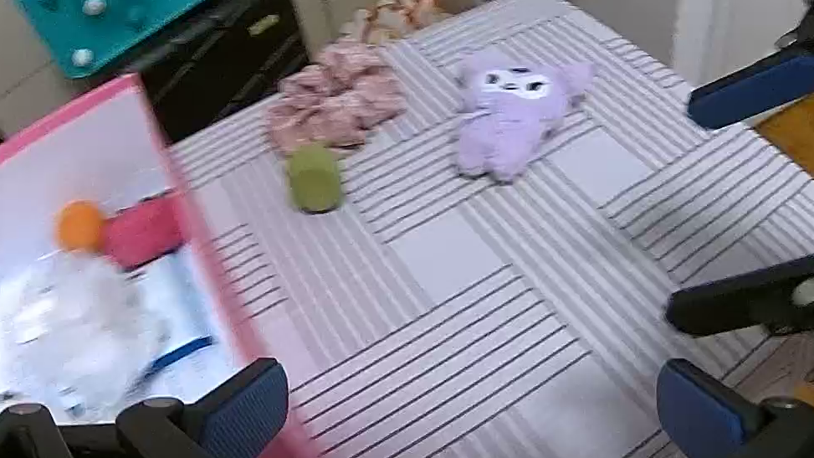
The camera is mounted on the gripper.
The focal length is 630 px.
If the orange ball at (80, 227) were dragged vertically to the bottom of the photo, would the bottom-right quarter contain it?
no
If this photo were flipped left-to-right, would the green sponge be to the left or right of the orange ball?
left
